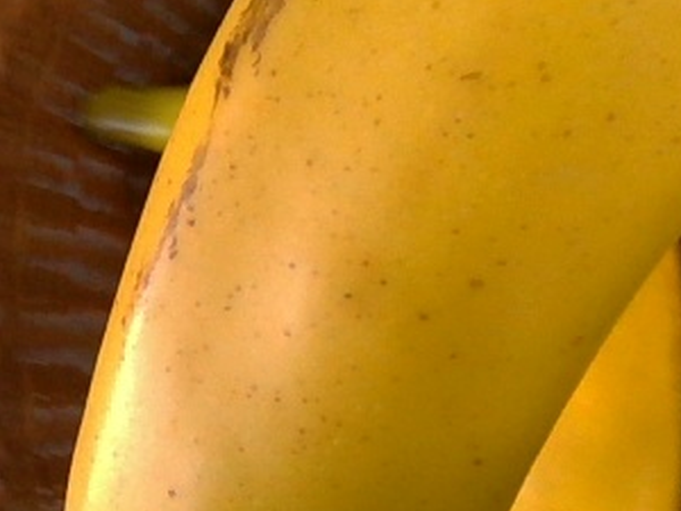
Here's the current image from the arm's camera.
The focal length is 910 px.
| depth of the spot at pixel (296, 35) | 7 cm |
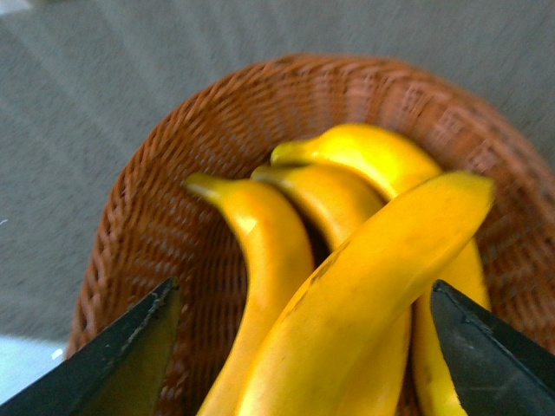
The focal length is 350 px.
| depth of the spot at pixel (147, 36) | 44 cm |
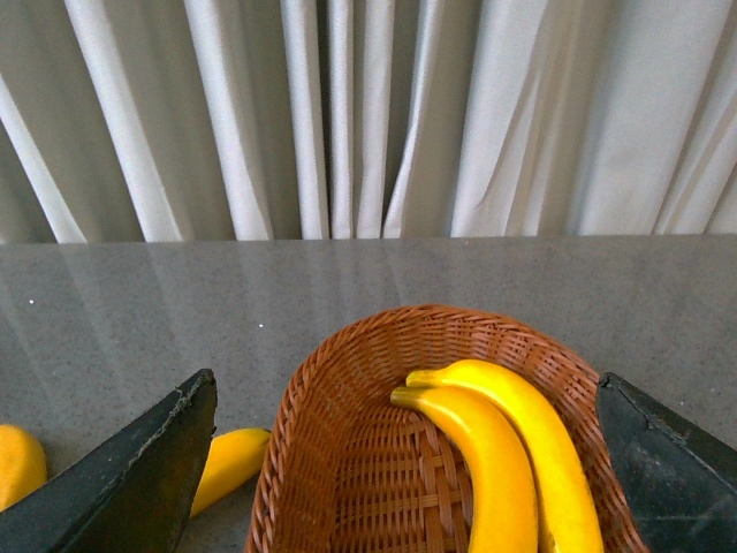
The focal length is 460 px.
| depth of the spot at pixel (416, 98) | 56 cm |
